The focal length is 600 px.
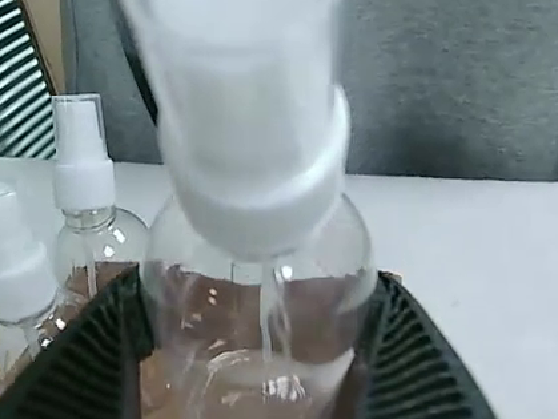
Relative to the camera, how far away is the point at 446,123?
44.7cm

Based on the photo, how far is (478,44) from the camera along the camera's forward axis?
16.24 inches

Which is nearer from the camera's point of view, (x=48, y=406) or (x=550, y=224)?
(x=48, y=406)

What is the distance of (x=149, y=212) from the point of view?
0.441 metres

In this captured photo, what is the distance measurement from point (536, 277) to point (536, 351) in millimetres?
59

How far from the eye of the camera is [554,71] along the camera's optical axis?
421mm

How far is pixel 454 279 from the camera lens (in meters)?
0.355

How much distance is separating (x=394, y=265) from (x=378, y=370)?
27.1 centimetres

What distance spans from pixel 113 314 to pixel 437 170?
0.388 m

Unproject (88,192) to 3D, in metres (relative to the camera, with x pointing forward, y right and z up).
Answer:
(0.253, -0.081, 0.007)

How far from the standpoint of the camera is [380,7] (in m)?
0.405

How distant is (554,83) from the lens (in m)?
0.426

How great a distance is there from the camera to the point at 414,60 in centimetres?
42.4

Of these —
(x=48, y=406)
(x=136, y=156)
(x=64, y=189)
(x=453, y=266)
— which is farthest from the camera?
(x=136, y=156)

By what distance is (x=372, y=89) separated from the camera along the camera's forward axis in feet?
1.444

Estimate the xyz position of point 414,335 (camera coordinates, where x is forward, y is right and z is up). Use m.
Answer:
(0.111, 0.025, -0.023)

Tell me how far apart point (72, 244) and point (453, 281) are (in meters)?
0.215

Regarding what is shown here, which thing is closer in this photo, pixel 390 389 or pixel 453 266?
pixel 390 389

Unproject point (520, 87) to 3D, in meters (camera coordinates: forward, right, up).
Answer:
(0.426, 0.168, 0.086)

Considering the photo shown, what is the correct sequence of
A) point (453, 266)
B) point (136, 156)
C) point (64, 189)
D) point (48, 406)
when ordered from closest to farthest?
point (48, 406)
point (64, 189)
point (453, 266)
point (136, 156)

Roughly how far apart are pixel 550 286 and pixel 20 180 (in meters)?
0.402

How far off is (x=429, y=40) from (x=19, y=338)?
12.65 inches
